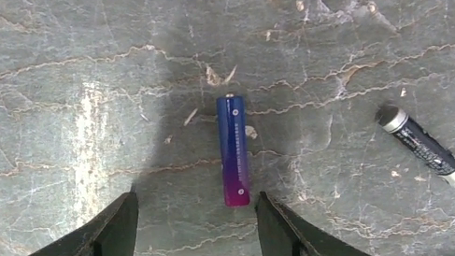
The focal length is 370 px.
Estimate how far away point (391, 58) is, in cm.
14.0
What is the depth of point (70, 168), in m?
0.150
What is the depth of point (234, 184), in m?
0.145
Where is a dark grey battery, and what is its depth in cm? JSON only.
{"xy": [393, 119], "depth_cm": 13.6}
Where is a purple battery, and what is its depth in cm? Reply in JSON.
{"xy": [232, 105], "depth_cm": 13.9}
